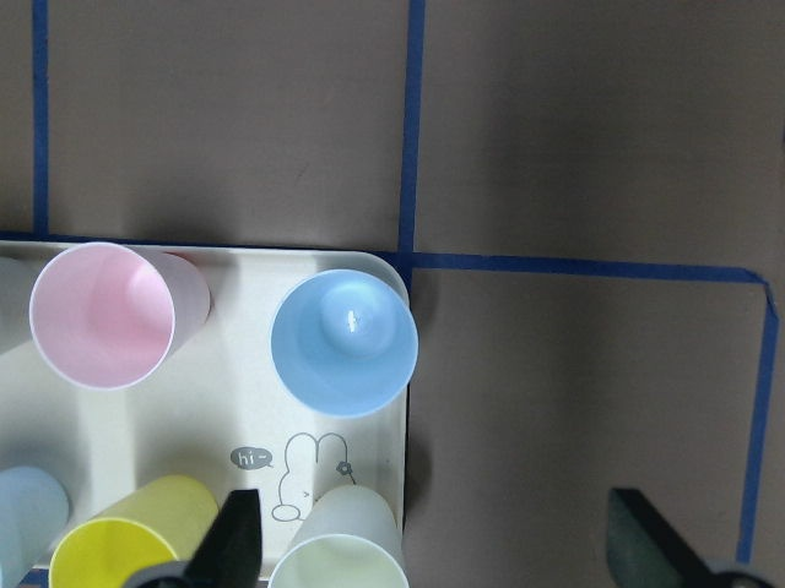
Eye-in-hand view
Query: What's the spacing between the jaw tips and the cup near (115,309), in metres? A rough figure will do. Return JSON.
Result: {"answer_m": 0.27}
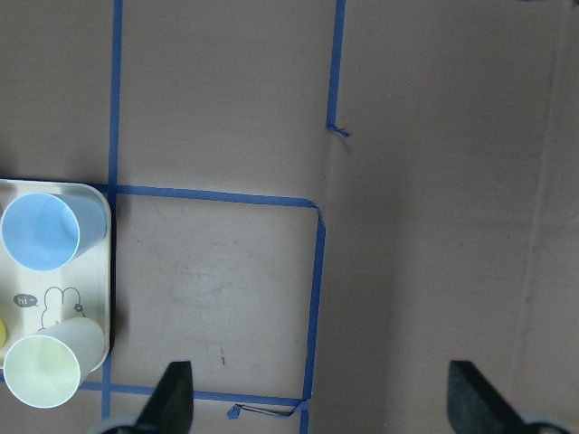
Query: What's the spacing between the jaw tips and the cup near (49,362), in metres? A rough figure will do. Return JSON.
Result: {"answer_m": 0.44}
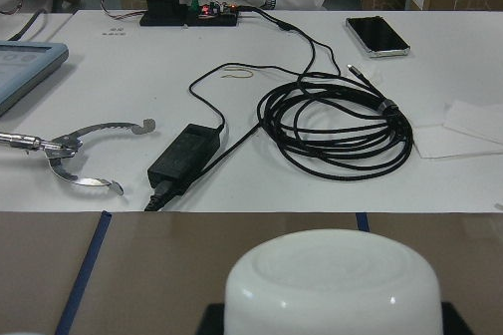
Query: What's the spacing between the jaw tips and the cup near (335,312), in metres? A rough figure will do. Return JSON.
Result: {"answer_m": 0.06}
